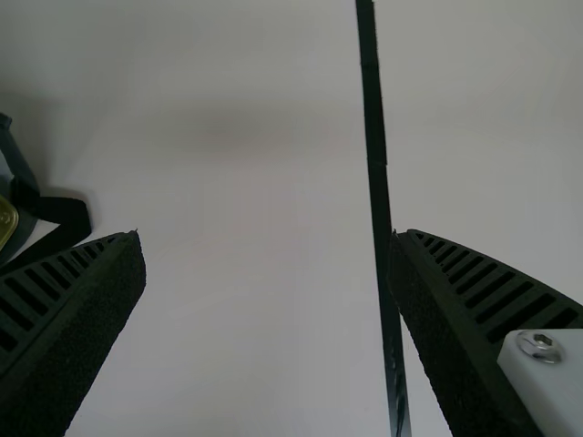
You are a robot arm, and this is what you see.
the point at (197, 20) camera distance (mm): 373
viewer distance to the point at (282, 195) (mm): 342
the point at (294, 390) z distance from camera (mm): 315
the point at (344, 143) depth (from camera) (mm): 349
distance camera to the point at (453, 83) (mm): 357
distance from camera to the point at (274, 28) (mm): 370
distance from camera to the point at (229, 369) (mm): 319
3D dist the point at (294, 390) to the point at (282, 195) (mm): 176
